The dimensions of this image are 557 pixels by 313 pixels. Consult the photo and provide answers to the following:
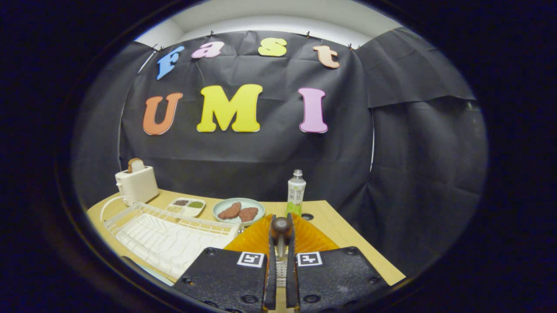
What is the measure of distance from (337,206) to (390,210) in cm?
36.3

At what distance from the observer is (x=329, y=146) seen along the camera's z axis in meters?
0.763

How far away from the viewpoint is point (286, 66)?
0.660 metres

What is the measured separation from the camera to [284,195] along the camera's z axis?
0.756 metres

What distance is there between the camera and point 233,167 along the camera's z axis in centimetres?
69.1

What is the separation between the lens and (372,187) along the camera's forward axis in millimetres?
752

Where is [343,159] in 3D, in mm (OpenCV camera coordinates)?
(368, -3, 785)

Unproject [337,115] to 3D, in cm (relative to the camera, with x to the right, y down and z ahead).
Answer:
(32.8, -30.3, 74.9)

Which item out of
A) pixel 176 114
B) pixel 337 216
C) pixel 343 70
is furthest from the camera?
pixel 343 70

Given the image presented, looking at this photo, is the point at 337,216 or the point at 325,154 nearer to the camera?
the point at 337,216

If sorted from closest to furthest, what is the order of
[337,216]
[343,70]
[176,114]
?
1. [337,216]
2. [176,114]
3. [343,70]

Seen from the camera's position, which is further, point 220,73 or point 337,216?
point 220,73

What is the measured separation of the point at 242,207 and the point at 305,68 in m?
0.945

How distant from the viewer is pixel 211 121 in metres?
0.640

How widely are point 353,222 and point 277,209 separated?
67.4 cm

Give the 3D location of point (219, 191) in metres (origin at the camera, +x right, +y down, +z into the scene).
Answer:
(-0.340, 0.198, 0.692)

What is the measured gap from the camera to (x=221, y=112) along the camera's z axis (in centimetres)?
64.4

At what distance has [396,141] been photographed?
574mm

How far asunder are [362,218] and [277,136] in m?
0.845

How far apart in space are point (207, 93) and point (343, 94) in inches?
31.79

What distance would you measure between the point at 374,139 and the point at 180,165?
1.187 m

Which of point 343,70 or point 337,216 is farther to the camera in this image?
point 343,70

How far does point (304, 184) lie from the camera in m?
0.454
